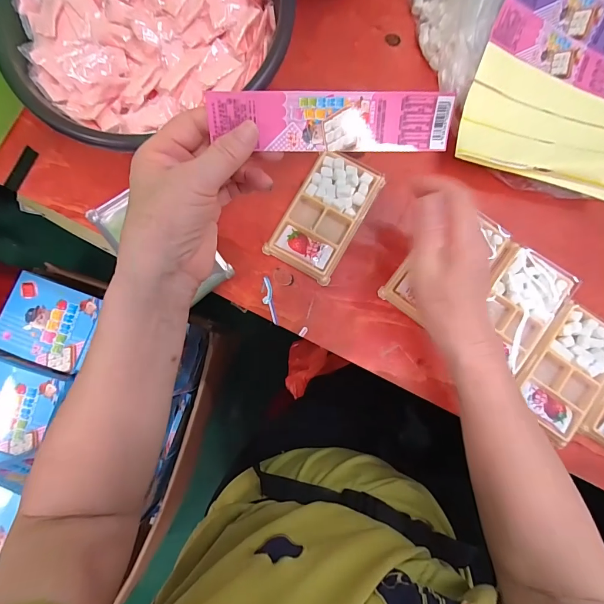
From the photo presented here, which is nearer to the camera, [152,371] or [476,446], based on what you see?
[152,371]

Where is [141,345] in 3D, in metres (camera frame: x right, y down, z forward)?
(-0.109, 0.030, 0.240)

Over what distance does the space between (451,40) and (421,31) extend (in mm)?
51

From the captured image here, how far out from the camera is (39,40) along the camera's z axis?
32.9cm

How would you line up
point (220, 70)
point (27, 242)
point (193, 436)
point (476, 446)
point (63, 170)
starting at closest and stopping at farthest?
point (476, 446) → point (220, 70) → point (63, 170) → point (193, 436) → point (27, 242)

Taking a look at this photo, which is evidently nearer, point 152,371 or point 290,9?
point 152,371

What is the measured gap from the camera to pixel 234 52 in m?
0.352

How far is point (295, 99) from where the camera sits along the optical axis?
24.1cm

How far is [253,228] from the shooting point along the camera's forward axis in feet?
1.270

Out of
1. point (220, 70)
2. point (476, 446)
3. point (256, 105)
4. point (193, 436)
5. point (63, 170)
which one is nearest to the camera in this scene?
point (256, 105)

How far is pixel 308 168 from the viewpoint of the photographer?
390 mm

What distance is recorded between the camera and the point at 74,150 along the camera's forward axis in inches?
15.40

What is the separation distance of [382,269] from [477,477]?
0.704ft

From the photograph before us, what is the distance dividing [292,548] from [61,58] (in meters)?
0.474

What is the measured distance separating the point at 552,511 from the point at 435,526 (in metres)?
0.146

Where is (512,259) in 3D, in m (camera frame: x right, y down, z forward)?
(0.225, -0.046, 0.379)

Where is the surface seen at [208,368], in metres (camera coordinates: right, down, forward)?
(-0.185, 0.131, 0.697)

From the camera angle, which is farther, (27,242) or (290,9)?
(27,242)

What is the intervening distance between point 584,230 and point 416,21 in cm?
31.2

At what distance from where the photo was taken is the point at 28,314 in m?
0.636

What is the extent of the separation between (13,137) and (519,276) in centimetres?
57.9

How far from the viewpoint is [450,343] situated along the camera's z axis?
0.285m

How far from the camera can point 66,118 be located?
322 mm
